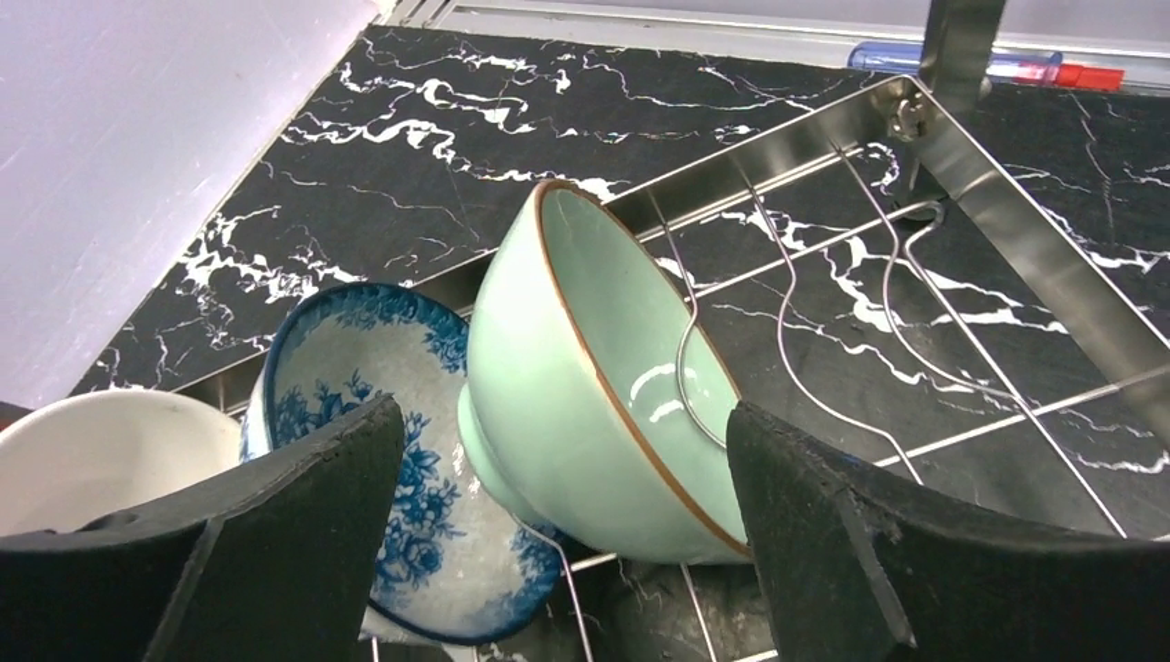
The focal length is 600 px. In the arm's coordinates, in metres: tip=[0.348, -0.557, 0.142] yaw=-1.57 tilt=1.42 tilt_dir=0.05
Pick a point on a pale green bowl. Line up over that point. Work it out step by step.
Pale green bowl: pixel (595, 458)
Going straight down, the gripper lands at: (564, 407)
Gap right in the image: about 0.006 m
Gap up in the image: about -0.010 m
Image right, in the arm's axes = (cos(yaw), sin(yaw)) = (cos(-1.57), sin(-1.57)) = (0.001, -1.000)
Image up, in the arm's axes = (-sin(yaw), cos(yaw)) = (1.000, 0.001)
Move = gap right * image right + gap up * image up = 0.006 * (0.001, -1.000) + (-0.010) * (1.000, 0.001) = (-0.010, -0.006) m
New position = tip + move = (0.348, -0.557) + (-0.010, -0.006) = (0.338, -0.563) m
Distance to move = sqrt((-0.010)^2 + (-0.006)^2) = 0.012 m
Lined up before the move (within 0.02 m)? 0.012 < 0.02, so yes
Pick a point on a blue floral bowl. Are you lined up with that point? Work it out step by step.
Blue floral bowl: pixel (367, 341)
Going straight down, the gripper lands at: (564, 407)
Gap right in the image: about -0.080 m
Gap up in the image: about 0.044 m
Image right, in the arm's axes = (cos(yaw), sin(yaw)) = (cos(-1.57), sin(-1.57)) = (0.001, -1.000)
Image up, in the arm's axes = (-sin(yaw), cos(yaw)) = (1.000, 0.001)
Move = gap right * image right + gap up * image up = -0.080 * (0.001, -1.000) + 0.044 * (1.000, 0.001) = (0.044, 0.080) m
New position = tip + move = (0.348, -0.557) + (0.044, 0.080) = (0.392, -0.477) m
Distance to move = sqrt(0.044^2 + 0.080^2) = 0.091 m
Lined up (within 0.02 m)? 0.091 >= 0.02, so no
